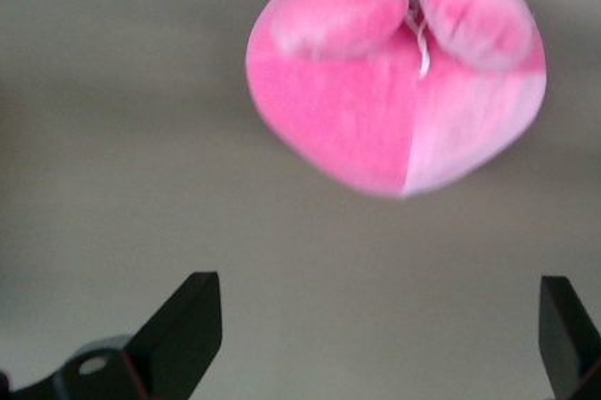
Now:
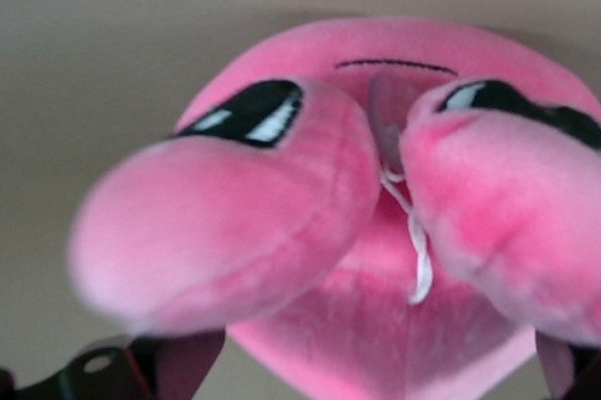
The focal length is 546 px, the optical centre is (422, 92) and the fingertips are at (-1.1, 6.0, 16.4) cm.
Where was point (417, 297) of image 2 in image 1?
[422, 71]
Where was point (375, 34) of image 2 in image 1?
out of view
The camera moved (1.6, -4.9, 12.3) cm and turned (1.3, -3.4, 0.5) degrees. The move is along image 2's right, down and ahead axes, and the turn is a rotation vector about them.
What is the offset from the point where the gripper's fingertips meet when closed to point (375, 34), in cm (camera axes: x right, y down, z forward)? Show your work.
In image 1: out of view, so can't triangulate
Depth by eye ≈ 23.6 cm
Right of the camera = (x − centre x) × depth ÷ focal length = (375 − 422) × 23.6 ÷ 546 = -2.0 cm
Down from the camera = (y − centre y) × depth ÷ focal length = (34 − 92) × 23.6 ÷ 546 = -2.5 cm
Offset = (right, down, depth) − fingertips = (-2.0, -2.5, 23.6) − (-1.1, 6.0, 16.4) = (-0.9, -8.5, 7.2) cm
Would closing now pinch that exact spot? no
